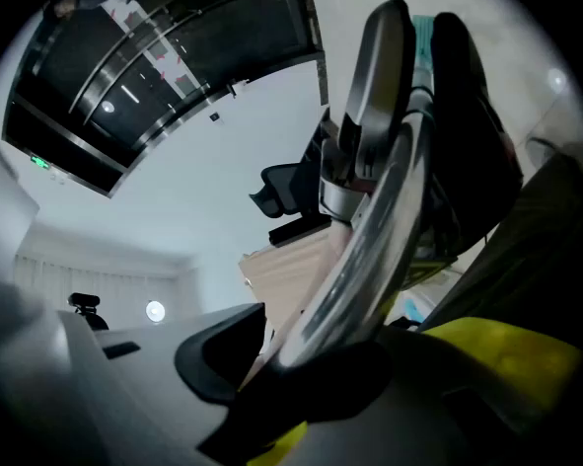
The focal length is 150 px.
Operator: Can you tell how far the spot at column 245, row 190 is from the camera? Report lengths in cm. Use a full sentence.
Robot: Relative to the camera, the spot at column 245, row 190 sits at a depth of 218.8 centimetres.
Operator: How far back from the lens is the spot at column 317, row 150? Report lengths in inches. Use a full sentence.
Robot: The spot at column 317, row 150 appears at a camera distance of 71.6 inches.
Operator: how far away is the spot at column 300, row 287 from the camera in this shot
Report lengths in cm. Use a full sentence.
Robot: The camera is separated from the spot at column 300, row 287 by 146.6 centimetres.
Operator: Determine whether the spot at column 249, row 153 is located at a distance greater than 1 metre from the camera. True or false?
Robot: True
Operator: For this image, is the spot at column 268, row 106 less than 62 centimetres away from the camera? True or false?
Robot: False
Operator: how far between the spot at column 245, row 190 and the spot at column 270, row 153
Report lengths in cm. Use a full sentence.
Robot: The distance from the spot at column 245, row 190 to the spot at column 270, row 153 is 69.6 centimetres.
